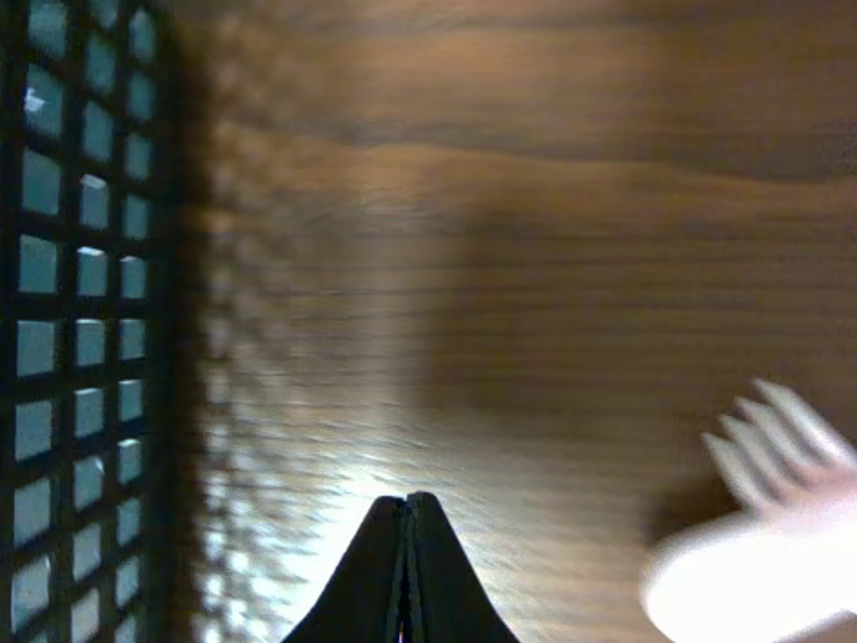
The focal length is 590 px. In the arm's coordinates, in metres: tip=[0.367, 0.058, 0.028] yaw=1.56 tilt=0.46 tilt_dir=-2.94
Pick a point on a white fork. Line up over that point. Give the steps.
White fork: at (839, 544)
Where the gripper would land: (420, 478)
Error right in the picture ≈ 0.091 m
Error up in the picture ≈ -0.012 m
Picture right, in the arm's axes = (cos(yaw), sin(yaw)) = (cos(1.56), sin(1.56)) = (0.011, 1.000)
Picture up, in the arm's axes = (-sin(yaw), cos(yaw)) = (-1.000, 0.011)
Move = error right × picture right + error up × picture up = 0.091 × (0.011, 1.000) + (-0.012) × (-1.000, 0.011) = (0.013, 0.091) m
Target = tip + move = (0.367, 0.058) + (0.013, 0.091) = (0.380, 0.149) m
Length of the move = √(0.013² + 0.091²) = 0.092 m
Lined up before the move (within 0.02 m)? 0.092 ≥ 0.02, so no
